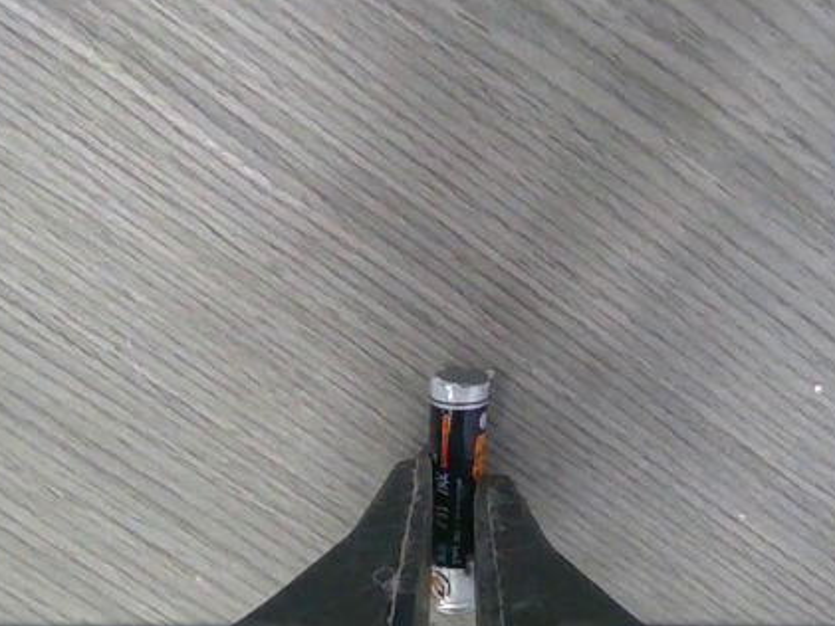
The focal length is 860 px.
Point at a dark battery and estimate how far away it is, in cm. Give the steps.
Pixel: (457, 381)
Edge pixels: (449, 611), (461, 369)
Span in pixels = sqrt((461 - 449)^2 + (611 - 369)^2) = 242 px
Physical span ≈ 3.9 cm
Distance = focal length * physical span / span in pixels = 860 * 3.9 / 242 = 13.9 cm
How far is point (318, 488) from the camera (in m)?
0.153
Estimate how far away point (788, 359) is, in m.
0.144
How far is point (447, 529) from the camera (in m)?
0.129
